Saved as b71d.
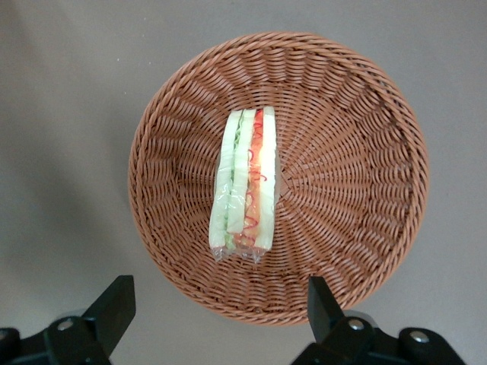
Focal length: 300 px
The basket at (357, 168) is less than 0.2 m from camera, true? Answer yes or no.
No
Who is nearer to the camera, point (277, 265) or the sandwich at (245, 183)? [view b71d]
sandwich at (245, 183)
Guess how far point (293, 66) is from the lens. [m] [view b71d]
0.289
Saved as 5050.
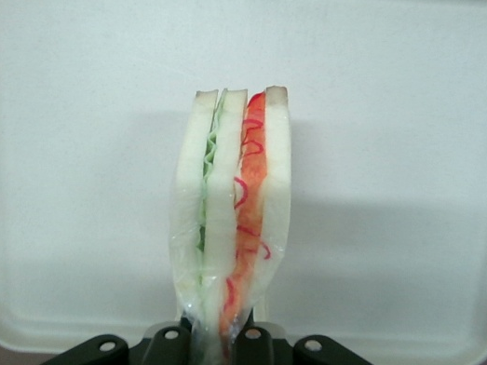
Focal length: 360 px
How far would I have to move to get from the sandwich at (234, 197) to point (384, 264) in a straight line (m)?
0.177
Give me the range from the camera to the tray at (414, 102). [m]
0.237
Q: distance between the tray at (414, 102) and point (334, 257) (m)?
0.118
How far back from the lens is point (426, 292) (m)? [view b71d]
0.355
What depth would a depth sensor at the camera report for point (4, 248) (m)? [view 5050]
0.260
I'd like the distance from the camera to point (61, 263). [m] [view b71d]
0.372
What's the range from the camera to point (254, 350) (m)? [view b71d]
0.379
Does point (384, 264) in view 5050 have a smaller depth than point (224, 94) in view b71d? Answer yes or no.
Yes
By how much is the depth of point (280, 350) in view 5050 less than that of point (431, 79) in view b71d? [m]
0.201
